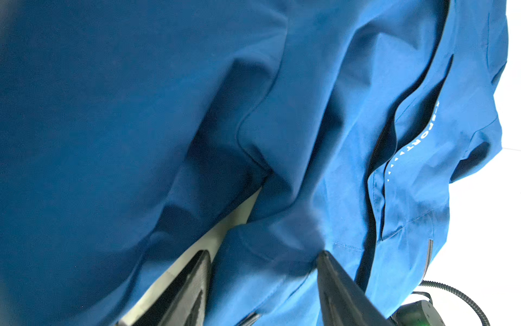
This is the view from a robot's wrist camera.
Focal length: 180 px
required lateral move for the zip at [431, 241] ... right
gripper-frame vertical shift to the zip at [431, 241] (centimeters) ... down: 9.6
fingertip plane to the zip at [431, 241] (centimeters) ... 9.2
